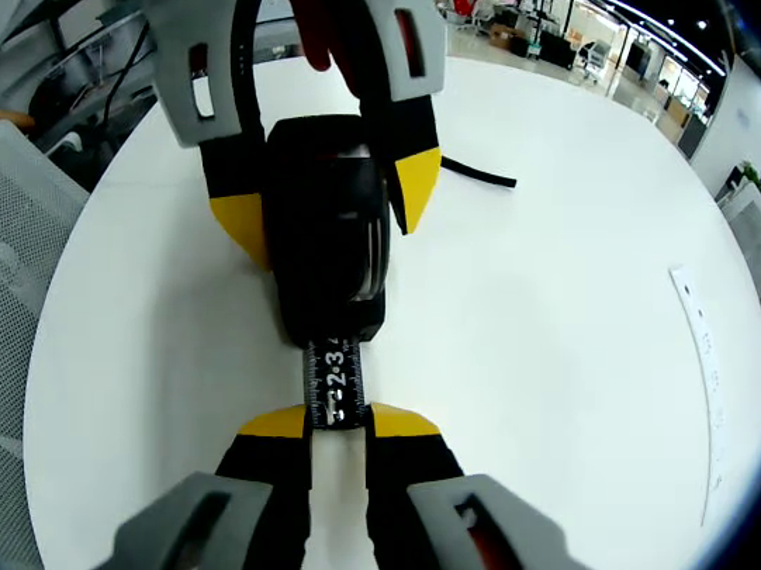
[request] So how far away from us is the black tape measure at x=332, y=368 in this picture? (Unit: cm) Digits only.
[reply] 12.1
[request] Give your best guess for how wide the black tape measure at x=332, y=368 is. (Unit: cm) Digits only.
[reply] 2.4
